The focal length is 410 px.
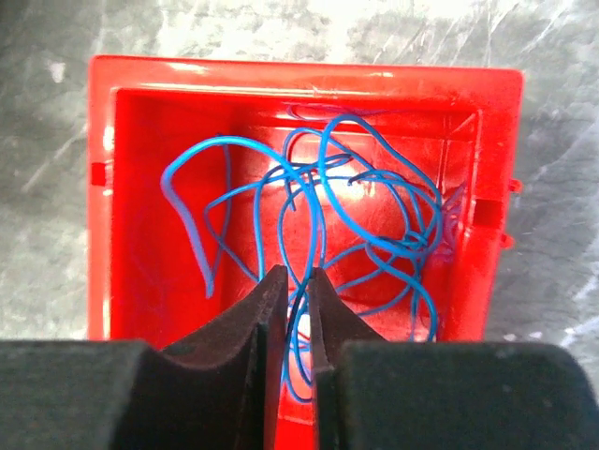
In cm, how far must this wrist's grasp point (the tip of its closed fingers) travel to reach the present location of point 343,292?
4.5

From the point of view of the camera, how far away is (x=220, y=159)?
0.587 ft

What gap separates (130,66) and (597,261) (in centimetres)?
18.8

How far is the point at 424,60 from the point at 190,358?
0.505 ft

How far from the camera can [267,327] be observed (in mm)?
86

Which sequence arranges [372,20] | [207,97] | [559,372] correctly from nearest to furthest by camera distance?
[559,372]
[207,97]
[372,20]

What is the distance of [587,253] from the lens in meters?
0.16

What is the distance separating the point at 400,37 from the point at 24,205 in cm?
21.7

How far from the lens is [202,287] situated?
7.06 inches

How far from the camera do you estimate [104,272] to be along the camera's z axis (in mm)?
129

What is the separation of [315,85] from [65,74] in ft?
0.56

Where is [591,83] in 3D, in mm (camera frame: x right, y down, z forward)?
(116, -56, 155)

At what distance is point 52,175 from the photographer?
224 mm

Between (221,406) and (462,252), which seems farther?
(462,252)

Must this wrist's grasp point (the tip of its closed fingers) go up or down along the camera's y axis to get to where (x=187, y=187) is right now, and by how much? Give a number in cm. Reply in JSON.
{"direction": "up", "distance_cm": 3.3}

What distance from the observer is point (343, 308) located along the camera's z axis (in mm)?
100

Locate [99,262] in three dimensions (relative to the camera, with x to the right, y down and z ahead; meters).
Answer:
(-0.062, 0.012, 0.129)

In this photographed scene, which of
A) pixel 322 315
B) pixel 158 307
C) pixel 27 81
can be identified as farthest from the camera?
pixel 27 81

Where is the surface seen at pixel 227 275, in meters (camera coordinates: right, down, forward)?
(-0.034, 0.024, 0.197)

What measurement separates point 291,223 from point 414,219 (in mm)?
55

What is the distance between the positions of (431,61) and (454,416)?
6.63 inches

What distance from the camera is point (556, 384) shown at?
31 millimetres

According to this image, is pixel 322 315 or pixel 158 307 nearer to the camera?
pixel 322 315

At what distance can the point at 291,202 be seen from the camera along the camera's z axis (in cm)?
18.7

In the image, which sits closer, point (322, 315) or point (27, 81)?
point (322, 315)

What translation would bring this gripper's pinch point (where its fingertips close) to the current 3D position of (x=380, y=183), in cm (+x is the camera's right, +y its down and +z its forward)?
(3.6, -3.6, 2.6)

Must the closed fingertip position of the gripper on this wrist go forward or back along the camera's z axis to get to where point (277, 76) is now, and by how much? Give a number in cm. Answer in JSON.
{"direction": "back", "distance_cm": 4.0}
